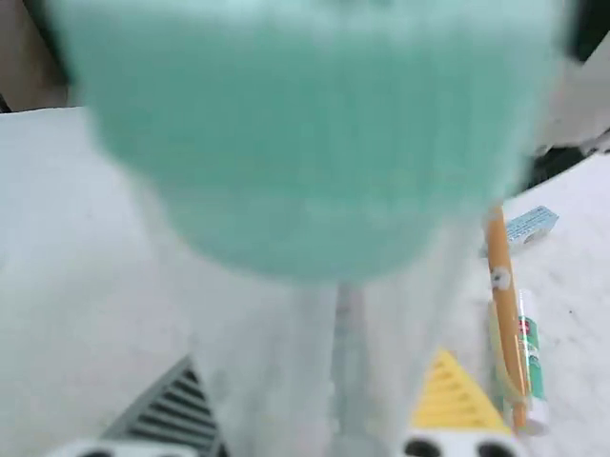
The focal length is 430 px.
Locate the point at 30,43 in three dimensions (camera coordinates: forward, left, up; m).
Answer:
(1.013, 0.646, 0.433)

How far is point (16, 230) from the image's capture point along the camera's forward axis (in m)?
0.30

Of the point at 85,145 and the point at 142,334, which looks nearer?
the point at 142,334

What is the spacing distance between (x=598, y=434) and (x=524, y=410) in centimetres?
4.2

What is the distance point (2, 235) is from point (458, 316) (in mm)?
311

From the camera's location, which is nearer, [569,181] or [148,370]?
[148,370]

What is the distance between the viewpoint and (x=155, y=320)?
0.26 meters

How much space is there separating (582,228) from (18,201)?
0.42 metres

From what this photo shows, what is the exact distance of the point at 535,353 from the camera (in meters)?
0.23

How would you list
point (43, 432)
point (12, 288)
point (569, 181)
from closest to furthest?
point (43, 432) → point (12, 288) → point (569, 181)

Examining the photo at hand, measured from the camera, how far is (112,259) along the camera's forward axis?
288 millimetres

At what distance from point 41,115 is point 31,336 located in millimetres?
248

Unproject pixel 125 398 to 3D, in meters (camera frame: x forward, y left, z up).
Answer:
(0.224, 0.093, -0.089)

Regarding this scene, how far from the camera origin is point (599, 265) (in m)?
0.30

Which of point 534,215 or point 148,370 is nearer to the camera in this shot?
point 148,370

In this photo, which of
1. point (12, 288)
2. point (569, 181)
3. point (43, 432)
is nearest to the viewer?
point (43, 432)

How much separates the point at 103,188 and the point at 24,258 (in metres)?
0.08

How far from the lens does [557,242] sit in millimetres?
309

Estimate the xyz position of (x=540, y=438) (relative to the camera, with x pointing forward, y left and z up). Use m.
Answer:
(0.215, -0.118, -0.106)

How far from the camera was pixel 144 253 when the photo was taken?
29.2cm

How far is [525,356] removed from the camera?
0.23m

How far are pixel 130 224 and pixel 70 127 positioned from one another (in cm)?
15.1

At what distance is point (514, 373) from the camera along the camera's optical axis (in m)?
0.22
